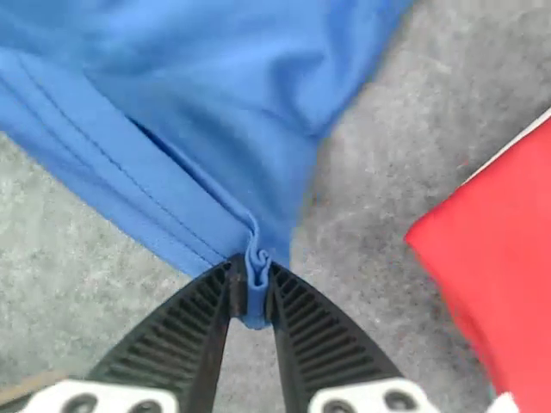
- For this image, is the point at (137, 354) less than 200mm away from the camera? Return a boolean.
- true
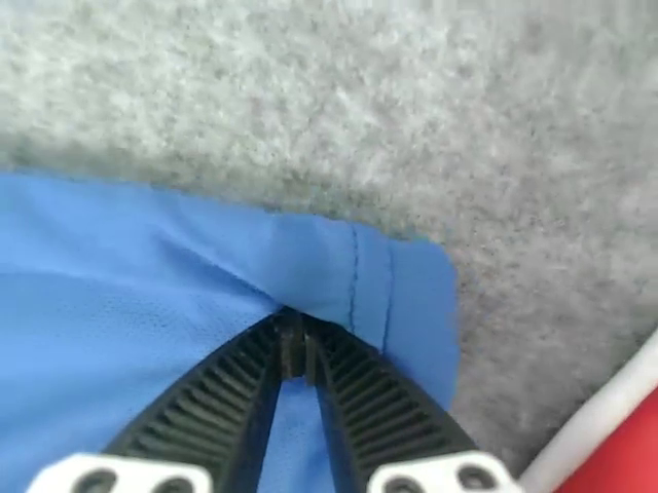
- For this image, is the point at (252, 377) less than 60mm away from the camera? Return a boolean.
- false
